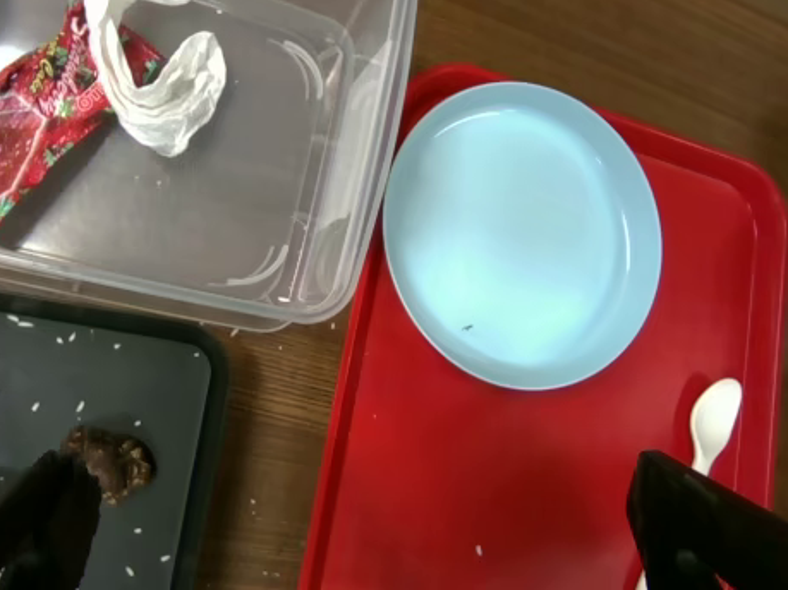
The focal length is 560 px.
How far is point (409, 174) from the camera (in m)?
0.331
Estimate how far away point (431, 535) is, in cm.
31.5
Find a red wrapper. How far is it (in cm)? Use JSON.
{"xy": [43, 107], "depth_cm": 27.2}
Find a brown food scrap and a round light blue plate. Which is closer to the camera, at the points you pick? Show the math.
Brown food scrap: at (115, 455), depth ≈ 26.6 cm
Round light blue plate: at (524, 220), depth ≈ 35.0 cm
Depths: 26.6 < 35.0
Closer to the camera: brown food scrap
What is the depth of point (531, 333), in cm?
34.2
